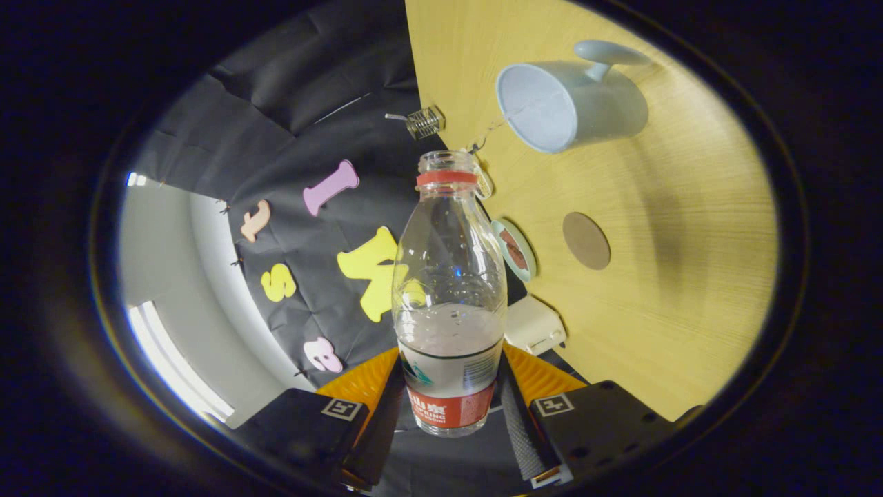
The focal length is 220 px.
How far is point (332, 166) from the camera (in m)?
0.774
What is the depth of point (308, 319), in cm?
80.4
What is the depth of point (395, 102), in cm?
74.1
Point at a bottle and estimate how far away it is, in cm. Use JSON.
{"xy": [448, 297], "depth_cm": 9.3}
